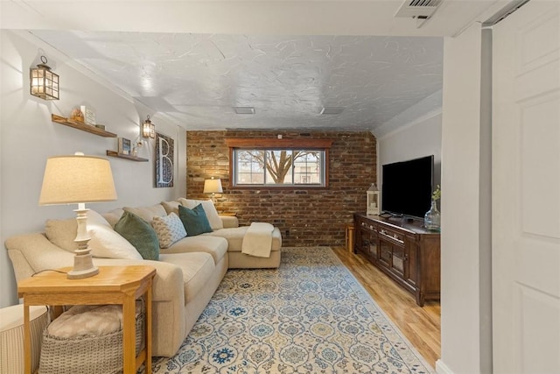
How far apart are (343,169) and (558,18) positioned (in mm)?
4115

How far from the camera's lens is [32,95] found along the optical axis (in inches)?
73.6

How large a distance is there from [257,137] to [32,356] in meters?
4.17

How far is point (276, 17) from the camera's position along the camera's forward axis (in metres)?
1.32

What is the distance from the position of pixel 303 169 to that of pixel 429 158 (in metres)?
2.49

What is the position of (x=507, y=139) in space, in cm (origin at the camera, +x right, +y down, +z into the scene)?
(106, -22, 122)

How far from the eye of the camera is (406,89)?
294cm

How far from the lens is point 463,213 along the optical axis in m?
1.42

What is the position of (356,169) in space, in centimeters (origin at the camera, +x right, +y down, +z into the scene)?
(150, -34, 513)

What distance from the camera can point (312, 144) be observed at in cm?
500

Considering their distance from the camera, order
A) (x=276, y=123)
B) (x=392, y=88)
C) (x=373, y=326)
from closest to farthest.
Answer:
(x=373, y=326) < (x=392, y=88) < (x=276, y=123)

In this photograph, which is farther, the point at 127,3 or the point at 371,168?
the point at 371,168

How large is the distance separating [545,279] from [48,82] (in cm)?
312

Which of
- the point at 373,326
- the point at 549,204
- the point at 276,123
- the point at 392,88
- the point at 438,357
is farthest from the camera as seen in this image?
the point at 276,123

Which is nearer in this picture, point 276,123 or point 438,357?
point 438,357

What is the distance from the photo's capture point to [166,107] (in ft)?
12.0

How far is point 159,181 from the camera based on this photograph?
13.0ft

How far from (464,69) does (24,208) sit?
2899 millimetres

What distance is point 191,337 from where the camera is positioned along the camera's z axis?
2.00 m

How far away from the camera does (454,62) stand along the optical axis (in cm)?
149

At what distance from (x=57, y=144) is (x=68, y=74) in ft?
2.08

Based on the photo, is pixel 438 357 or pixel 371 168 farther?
pixel 371 168

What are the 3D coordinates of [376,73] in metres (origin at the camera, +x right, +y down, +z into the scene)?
(0.92, -1.09, 2.51)
